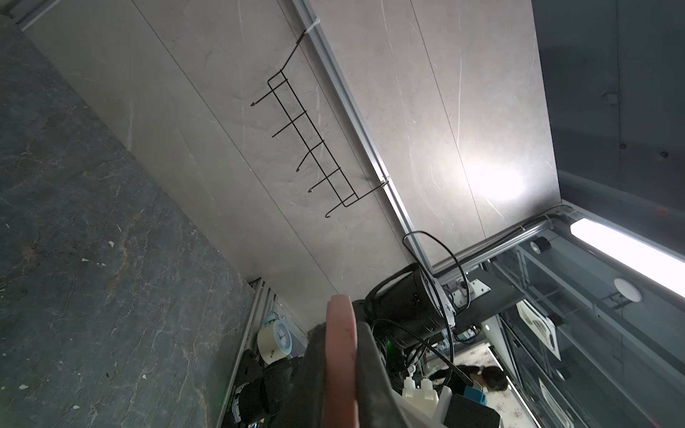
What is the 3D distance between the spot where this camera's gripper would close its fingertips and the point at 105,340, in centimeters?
43.3

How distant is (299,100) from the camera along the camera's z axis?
570mm

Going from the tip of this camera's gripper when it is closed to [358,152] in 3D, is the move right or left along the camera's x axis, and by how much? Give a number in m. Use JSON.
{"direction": "right", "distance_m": 0.045}

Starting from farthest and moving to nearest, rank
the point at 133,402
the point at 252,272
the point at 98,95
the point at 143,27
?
the point at 252,272
the point at 98,95
the point at 143,27
the point at 133,402

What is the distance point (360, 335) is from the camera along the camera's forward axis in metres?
0.082

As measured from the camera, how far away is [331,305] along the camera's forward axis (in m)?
0.087

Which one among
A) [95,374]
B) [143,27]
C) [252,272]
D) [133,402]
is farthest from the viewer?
[252,272]

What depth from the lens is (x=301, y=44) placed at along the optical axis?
1.734 feet

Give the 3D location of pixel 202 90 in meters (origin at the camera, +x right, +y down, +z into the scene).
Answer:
(-0.320, -0.241, 0.550)

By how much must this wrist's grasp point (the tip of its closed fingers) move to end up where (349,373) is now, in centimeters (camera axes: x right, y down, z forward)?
(0.3, -0.3, -2.2)

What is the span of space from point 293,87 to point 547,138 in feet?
2.291

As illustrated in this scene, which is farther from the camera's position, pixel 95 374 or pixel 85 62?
pixel 85 62

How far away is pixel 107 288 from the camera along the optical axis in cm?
37.0

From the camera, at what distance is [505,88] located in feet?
1.986

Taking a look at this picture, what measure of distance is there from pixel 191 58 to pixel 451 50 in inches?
23.24

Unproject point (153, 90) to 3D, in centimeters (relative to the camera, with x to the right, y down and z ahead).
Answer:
(-42.6, -23.7, 53.9)

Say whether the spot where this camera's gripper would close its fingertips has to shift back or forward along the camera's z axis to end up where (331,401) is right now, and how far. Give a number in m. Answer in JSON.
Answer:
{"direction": "back", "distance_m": 0.024}

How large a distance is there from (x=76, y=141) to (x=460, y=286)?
1.003 m

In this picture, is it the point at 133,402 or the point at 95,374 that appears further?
the point at 133,402

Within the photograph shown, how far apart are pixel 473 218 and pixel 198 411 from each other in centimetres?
78.3

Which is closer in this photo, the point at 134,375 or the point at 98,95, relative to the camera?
the point at 134,375

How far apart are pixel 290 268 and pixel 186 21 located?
62.2 cm

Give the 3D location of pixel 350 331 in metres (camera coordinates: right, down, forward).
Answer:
(0.003, 0.040, 0.080)

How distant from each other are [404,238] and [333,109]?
0.394 meters

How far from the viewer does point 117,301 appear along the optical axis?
373 millimetres

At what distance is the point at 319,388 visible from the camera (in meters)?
0.062

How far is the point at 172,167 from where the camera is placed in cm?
60.4
